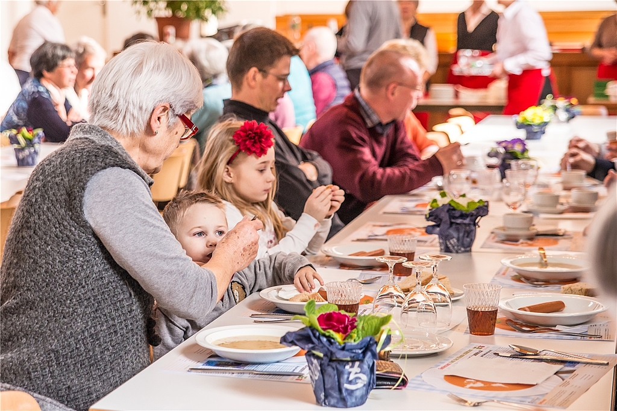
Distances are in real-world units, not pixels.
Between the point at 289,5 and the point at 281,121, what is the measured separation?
435 inches

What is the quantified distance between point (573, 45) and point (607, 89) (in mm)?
3990

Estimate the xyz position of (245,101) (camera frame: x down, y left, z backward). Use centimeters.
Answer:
(-46, 28, -594)

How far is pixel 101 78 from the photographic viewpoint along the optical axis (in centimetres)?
312

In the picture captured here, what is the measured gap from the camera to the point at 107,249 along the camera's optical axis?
114 inches

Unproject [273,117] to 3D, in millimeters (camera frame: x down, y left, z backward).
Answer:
(-625, 250, -9465)

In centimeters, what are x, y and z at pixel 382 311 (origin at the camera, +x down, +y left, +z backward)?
(22, -16, -281)

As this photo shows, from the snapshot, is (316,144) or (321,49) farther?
(321,49)

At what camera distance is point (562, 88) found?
1881 centimetres

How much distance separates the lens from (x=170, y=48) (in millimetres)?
3207

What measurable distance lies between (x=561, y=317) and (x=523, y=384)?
61 centimetres

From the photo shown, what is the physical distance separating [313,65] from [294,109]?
227 centimetres

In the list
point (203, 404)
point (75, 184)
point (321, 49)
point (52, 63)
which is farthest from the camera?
point (321, 49)

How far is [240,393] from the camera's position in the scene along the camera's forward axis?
2318 millimetres

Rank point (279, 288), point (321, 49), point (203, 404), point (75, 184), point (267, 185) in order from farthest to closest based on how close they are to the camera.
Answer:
point (321, 49) → point (267, 185) → point (279, 288) → point (75, 184) → point (203, 404)

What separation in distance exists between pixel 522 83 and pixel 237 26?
3.13m

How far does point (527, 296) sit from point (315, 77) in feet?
30.8

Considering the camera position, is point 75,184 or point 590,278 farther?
point 75,184

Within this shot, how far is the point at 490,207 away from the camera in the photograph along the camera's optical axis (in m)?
5.79

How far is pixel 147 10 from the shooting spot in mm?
16187

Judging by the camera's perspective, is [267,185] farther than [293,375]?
Yes

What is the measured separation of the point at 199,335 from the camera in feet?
9.21

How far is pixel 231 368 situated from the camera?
2.53 meters
